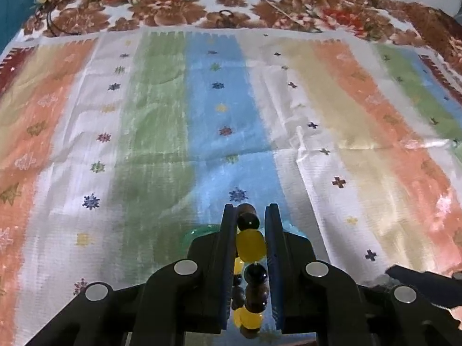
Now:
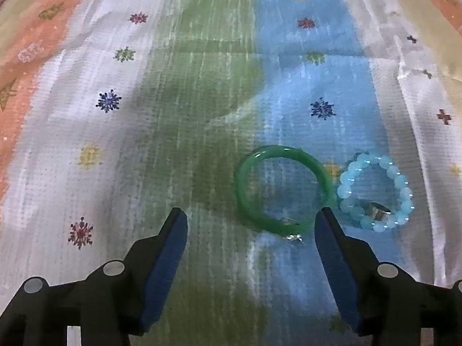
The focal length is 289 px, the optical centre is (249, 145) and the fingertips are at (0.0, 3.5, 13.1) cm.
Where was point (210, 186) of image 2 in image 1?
[165, 254]
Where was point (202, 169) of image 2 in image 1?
[159, 244]
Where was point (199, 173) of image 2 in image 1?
[157, 246]
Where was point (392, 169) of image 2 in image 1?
[293, 230]
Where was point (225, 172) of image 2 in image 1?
[174, 244]
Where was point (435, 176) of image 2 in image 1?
[331, 229]
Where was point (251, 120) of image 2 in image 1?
[188, 209]
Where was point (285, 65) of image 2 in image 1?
[210, 167]
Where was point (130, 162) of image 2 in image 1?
[112, 242]
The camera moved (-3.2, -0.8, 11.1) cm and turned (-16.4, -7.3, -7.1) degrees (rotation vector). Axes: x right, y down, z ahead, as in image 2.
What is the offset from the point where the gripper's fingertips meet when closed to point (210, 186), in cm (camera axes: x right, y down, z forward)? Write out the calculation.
In image 1: (165, 254)
Lens distortion: too large to triangulate
Estimated depth ≈ 19.8 cm
Right of the camera = (x - centre x) * depth / focal length = (210 - 249) * 19.8 / 289 = -2.7 cm
Down from the camera = (y - centre y) * depth / focal length = (186 - 145) * 19.8 / 289 = 2.8 cm
From the fingertips = (right, down, depth) - fingertips = (-2.7, 2.8, 19.8) - (0.0, 3.5, 13.1) = (-2.7, -0.7, 6.7) cm
Is that point where the fingertips would close? no
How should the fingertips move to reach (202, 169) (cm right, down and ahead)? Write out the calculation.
In image 1: (159, 244)
Lens distortion: too large to triangulate
Estimated depth ≈ 20.3 cm
Right of the camera = (x - centre x) * depth / focal length = (202 - 249) * 20.3 / 289 = -3.3 cm
Down from the camera = (y - centre y) * depth / focal length = (169 - 145) * 20.3 / 289 = 1.7 cm
From the fingertips = (right, down, depth) - fingertips = (-3.3, 1.7, 20.3) - (0.0, 3.5, 13.1) = (-3.3, -1.8, 7.2) cm
Is that point where the fingertips would close? no
